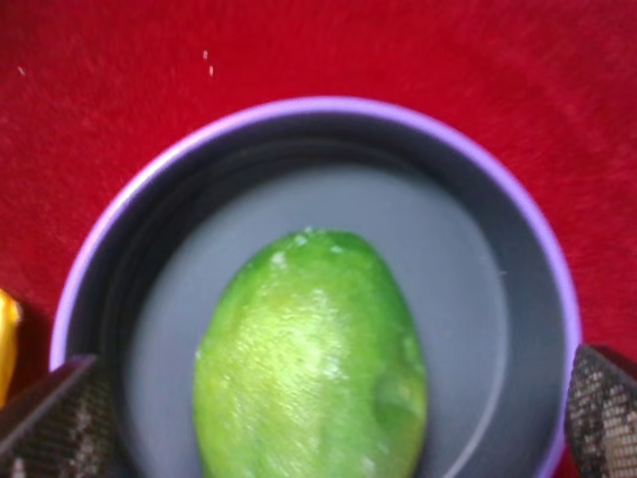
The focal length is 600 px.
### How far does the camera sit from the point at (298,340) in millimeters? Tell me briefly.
155 millimeters or so.

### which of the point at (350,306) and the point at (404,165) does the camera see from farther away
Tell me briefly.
The point at (404,165), by depth.

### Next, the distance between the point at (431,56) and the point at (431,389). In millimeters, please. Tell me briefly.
My estimate is 117 millimeters.

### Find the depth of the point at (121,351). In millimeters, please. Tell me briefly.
Its depth is about 192 millimeters.

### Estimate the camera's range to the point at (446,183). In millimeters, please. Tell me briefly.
207 millimeters or so.

